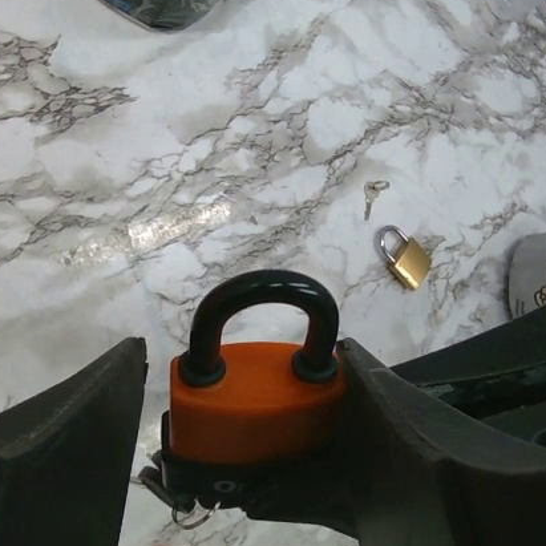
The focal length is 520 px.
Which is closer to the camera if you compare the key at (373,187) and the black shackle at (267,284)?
the black shackle
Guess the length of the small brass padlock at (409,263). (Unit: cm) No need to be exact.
6 cm
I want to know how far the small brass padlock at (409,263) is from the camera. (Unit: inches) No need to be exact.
18 in
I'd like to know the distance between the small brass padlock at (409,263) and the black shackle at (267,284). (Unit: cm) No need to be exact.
36 cm
